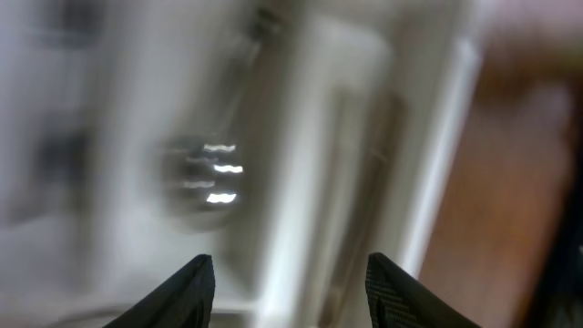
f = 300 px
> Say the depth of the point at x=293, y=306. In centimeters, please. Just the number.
26.5
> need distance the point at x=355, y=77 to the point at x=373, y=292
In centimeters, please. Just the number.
18.8
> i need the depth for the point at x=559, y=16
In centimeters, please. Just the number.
26.3
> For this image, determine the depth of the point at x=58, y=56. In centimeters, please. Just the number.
20.2
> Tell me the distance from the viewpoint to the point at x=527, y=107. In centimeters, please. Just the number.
27.4
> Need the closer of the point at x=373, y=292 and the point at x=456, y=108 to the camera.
point at x=373, y=292
